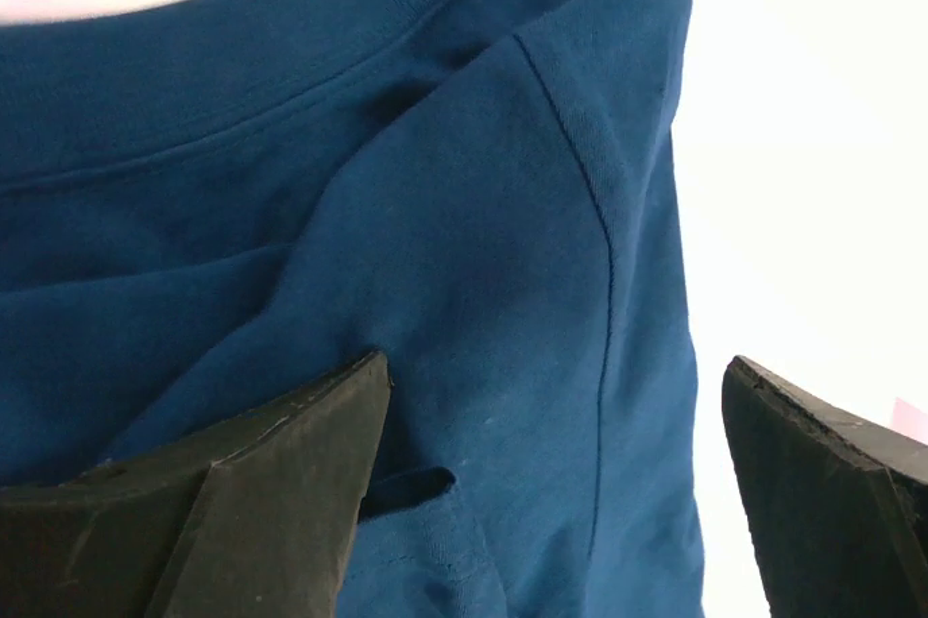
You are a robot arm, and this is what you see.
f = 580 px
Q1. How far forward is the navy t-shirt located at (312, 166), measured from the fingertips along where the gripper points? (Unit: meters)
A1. 0.028 meters

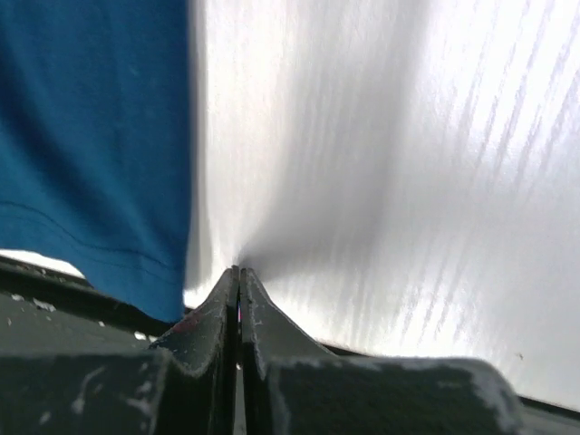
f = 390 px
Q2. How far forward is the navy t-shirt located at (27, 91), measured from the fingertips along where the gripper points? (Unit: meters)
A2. 0.045 meters

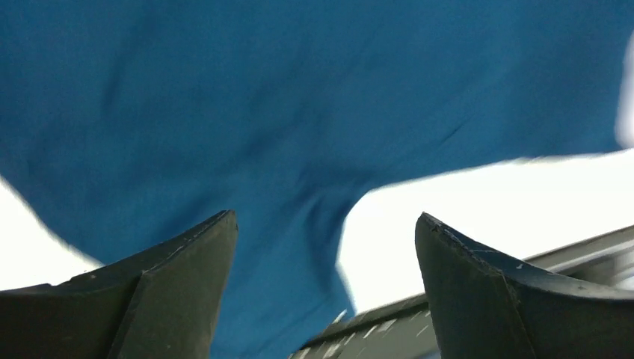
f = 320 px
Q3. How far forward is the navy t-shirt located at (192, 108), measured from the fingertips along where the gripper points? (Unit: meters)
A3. 0.106 meters

